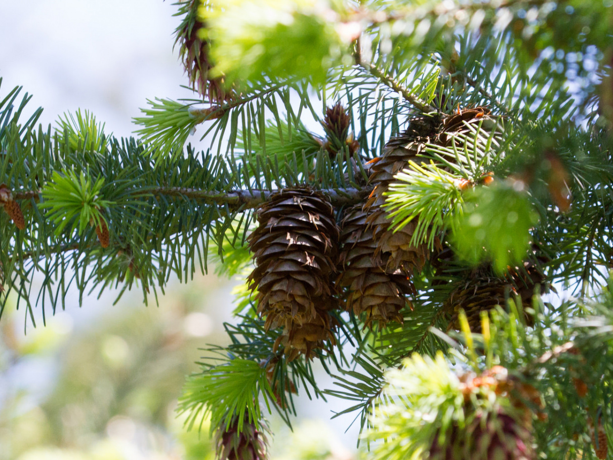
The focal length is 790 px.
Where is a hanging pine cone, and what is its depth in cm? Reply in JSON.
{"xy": [296, 268], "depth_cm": 32.5}
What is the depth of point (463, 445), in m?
0.240
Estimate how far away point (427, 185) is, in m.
0.287
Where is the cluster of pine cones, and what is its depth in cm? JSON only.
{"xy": [359, 247], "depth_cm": 33.4}
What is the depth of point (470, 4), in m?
0.239
